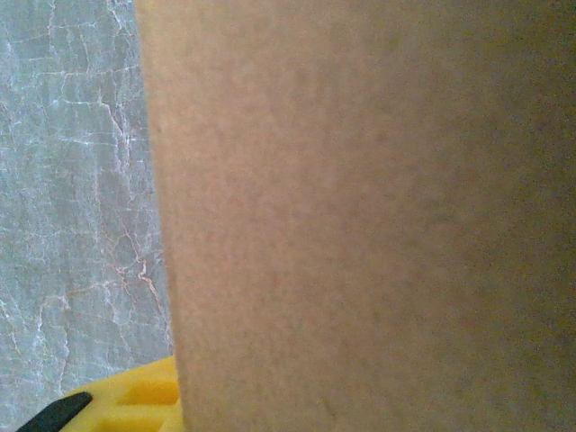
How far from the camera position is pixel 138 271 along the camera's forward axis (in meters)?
0.225

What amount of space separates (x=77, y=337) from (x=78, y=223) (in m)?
0.093

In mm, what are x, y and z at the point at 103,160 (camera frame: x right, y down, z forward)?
(-103, -32, 200)

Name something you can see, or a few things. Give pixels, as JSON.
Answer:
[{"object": "cardboard", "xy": [361, 217]}]

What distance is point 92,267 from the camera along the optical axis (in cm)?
22.9

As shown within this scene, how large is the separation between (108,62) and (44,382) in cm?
25.1

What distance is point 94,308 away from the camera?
24.2cm

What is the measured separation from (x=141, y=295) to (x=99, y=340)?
0.189 feet

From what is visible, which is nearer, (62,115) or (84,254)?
(62,115)

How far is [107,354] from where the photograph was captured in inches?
10.07

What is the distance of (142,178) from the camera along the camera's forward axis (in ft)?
0.659

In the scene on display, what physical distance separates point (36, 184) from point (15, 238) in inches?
1.80

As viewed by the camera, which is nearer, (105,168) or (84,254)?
(105,168)

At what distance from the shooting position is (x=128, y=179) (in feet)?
0.664

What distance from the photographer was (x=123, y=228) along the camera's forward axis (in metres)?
0.215

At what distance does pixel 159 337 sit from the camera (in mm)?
242

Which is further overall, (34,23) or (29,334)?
(29,334)

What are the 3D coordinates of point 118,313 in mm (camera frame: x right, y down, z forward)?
(-113, 66, 240)
